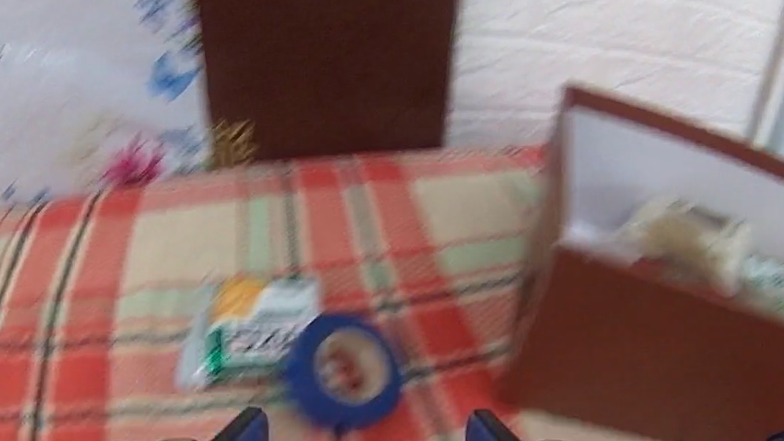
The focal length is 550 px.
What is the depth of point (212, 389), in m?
0.25
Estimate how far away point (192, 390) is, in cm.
24.9
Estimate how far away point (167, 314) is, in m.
0.28
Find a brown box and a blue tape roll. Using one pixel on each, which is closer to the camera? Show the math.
Brown box: at (612, 344), depth ≈ 20.3 cm
Blue tape roll: at (340, 374), depth ≈ 23.8 cm
Depths: 20.3 < 23.8
Closer: brown box
